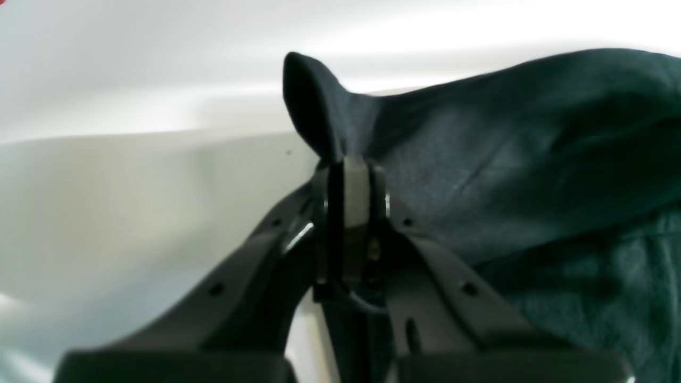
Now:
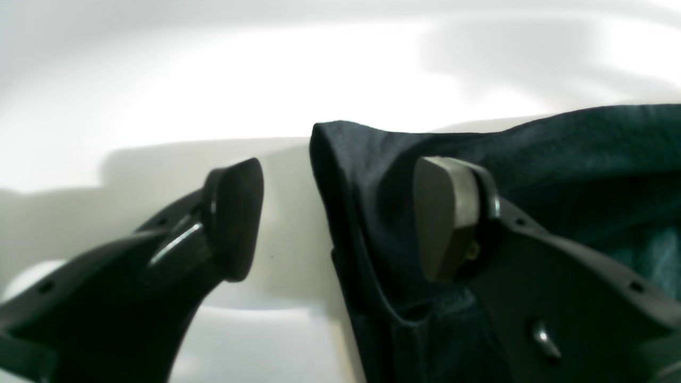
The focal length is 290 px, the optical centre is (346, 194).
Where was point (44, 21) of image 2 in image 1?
[12, 82]
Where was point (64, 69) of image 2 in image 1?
[30, 129]
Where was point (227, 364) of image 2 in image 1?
out of view
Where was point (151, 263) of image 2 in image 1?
on the gripper
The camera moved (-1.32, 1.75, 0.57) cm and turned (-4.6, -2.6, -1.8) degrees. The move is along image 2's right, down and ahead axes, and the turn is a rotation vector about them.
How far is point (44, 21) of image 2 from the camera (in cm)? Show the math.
Same point in image 1: (12, 82)
Lens distortion: too large to triangulate
Depth ~ 19.0 cm
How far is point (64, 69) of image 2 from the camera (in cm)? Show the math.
Same point in image 1: (30, 129)
Lens distortion: too large to triangulate
Depth ~ 18.6 cm
